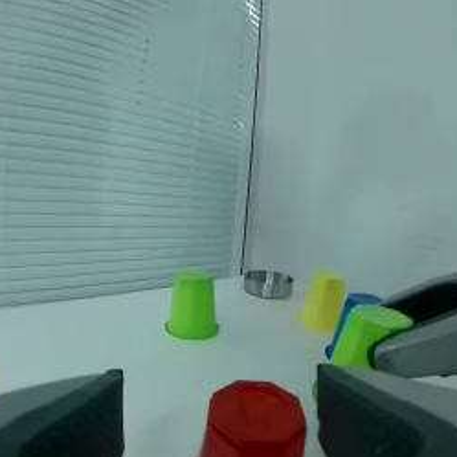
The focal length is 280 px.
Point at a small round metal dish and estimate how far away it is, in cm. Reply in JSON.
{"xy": [279, 283], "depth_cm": 57.5}
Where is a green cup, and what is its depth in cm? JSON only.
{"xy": [193, 307], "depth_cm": 34.7}
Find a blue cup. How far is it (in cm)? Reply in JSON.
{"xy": [356, 296], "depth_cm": 30.4}
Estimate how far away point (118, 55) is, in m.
0.465
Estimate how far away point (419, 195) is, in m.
0.458
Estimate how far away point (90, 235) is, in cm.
49.1
